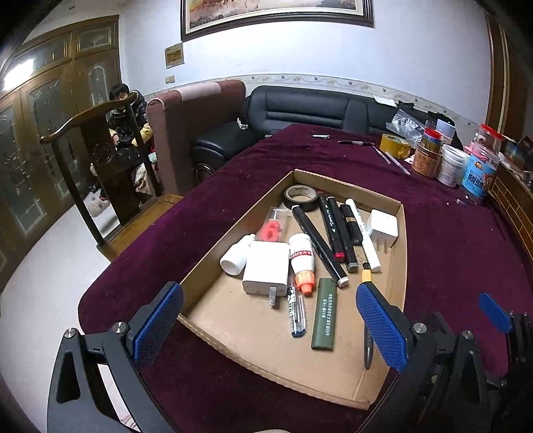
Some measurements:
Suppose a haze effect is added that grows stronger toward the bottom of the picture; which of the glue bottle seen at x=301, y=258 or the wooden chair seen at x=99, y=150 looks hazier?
the glue bottle
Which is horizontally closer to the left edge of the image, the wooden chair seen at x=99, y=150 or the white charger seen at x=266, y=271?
the wooden chair
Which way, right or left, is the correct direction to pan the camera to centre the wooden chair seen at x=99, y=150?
left
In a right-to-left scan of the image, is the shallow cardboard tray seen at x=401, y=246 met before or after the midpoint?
before
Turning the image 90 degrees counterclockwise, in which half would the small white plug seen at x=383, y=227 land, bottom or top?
top
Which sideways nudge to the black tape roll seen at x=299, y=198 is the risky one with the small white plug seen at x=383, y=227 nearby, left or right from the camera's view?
right
